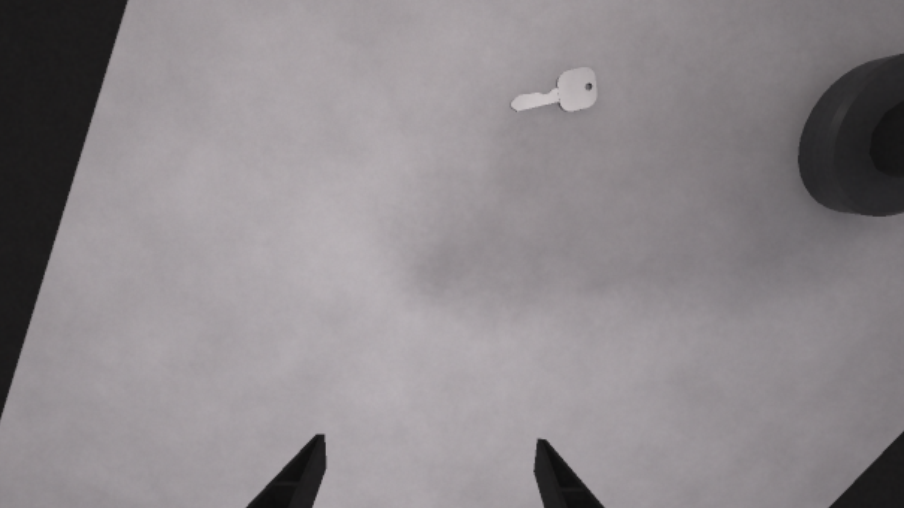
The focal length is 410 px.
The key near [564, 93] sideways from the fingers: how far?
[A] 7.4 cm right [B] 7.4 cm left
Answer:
A
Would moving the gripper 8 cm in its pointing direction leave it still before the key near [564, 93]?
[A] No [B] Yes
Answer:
B
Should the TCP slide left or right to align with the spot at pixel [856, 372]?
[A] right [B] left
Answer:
A
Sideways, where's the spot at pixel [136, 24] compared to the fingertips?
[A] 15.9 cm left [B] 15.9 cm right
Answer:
A
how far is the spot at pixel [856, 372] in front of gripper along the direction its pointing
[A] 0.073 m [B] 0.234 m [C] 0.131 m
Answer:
C
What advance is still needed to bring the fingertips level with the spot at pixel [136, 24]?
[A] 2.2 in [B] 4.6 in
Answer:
B
